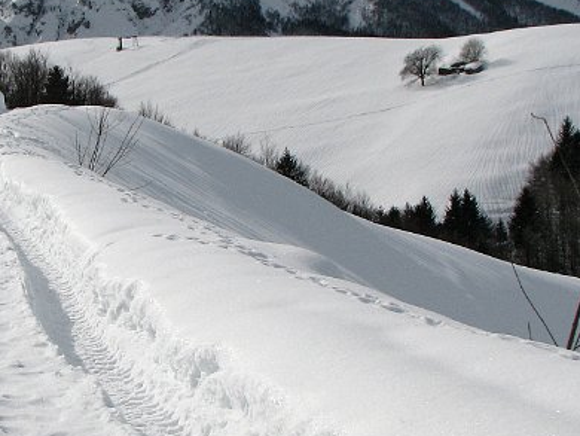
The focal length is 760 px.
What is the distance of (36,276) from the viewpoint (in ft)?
29.0

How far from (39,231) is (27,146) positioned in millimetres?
8474

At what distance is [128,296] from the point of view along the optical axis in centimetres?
758

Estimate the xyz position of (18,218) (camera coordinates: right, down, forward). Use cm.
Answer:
(-432, 1, 1176)

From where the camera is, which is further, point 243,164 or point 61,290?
point 243,164

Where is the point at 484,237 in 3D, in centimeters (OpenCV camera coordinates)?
(1464, 138, 6046)

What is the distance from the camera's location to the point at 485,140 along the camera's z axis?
74273 mm

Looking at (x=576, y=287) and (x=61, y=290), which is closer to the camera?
(x=61, y=290)

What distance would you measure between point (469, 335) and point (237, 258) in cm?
349

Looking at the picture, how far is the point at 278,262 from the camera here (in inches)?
386

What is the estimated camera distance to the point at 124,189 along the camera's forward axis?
14.6m

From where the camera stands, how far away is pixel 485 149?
2880 inches

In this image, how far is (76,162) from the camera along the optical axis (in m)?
20.0

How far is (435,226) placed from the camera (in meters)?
59.6

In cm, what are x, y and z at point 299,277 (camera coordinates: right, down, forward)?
(9, 63, 832)

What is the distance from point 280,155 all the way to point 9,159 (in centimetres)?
5689

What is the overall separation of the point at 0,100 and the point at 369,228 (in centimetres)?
1816

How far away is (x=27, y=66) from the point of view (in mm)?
55059

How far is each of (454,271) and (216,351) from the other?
18352 millimetres

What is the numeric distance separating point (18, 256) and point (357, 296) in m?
4.45
